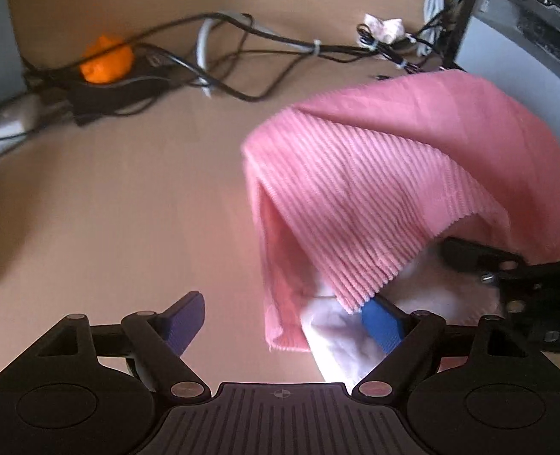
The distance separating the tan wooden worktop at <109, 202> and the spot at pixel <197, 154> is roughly 8 cm.
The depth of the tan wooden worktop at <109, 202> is 22 cm.
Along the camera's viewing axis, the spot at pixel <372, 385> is 6 cm out.
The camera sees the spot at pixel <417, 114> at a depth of 17 cm.
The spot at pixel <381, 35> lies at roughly 37 cm from the camera.
